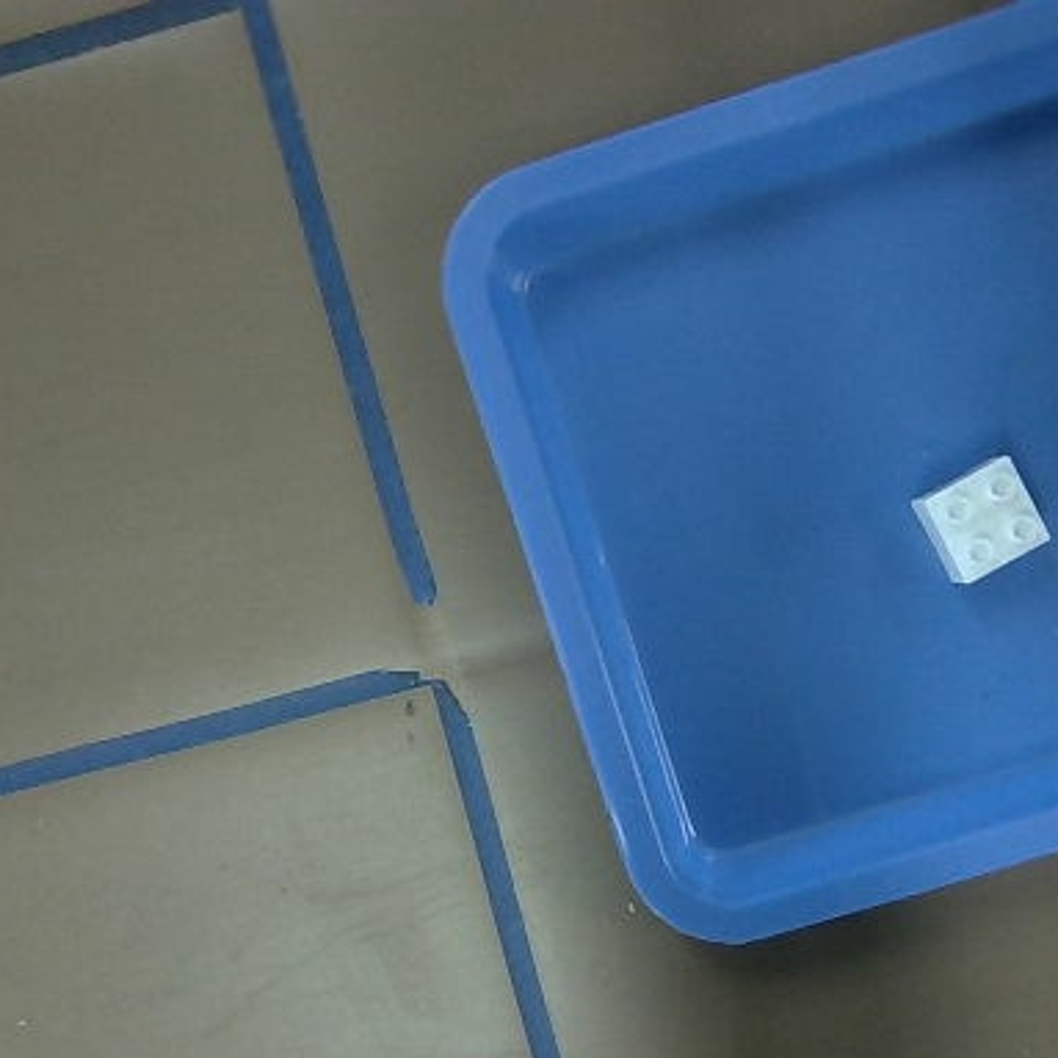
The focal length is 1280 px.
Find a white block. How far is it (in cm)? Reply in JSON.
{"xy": [982, 523], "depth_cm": 43.0}
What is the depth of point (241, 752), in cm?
46.3
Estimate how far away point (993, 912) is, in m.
0.47
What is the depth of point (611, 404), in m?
0.45
